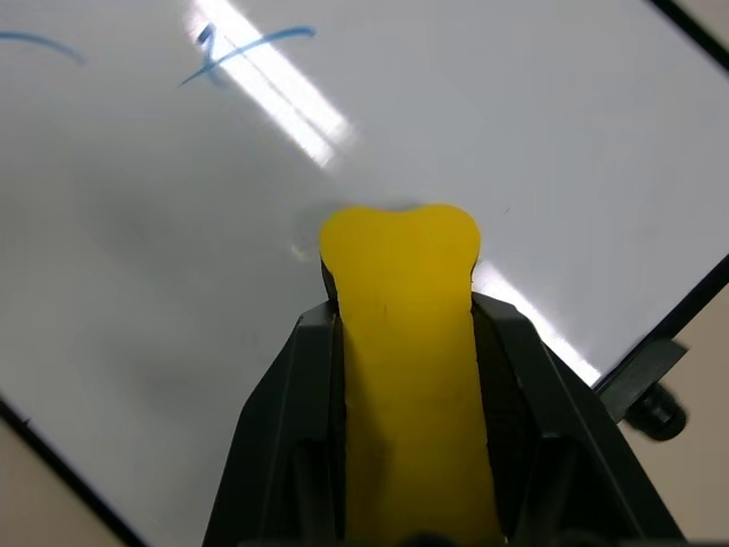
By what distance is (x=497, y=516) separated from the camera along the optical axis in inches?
2.98

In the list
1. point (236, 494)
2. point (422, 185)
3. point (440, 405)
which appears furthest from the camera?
point (422, 185)

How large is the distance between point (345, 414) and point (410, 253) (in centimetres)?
3.5

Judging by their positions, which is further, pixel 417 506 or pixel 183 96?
pixel 183 96

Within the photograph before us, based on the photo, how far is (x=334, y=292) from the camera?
9.7 centimetres

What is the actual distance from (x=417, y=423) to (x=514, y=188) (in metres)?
0.06

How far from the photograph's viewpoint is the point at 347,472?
0.08 m

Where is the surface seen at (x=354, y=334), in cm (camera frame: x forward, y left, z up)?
(8.7, 0.1, -1.2)

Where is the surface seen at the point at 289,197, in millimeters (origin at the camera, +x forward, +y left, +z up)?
(115, 18, 19)

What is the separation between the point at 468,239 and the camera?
0.10 metres

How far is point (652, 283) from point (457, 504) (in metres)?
0.07

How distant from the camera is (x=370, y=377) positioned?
84mm

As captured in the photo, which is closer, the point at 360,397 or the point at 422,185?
the point at 360,397

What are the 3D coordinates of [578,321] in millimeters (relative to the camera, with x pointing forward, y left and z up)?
(109, -53, -12)

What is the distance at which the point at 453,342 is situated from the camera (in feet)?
0.28

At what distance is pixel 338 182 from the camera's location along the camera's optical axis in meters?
0.12

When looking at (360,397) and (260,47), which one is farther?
(260,47)

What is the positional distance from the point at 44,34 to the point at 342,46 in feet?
0.25

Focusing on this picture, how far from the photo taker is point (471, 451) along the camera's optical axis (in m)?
0.08

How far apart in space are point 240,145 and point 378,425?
0.08 metres

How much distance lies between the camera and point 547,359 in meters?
0.07

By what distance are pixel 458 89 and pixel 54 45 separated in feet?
0.34

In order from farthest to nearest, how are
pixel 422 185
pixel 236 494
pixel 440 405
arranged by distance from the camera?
pixel 422 185 > pixel 440 405 > pixel 236 494
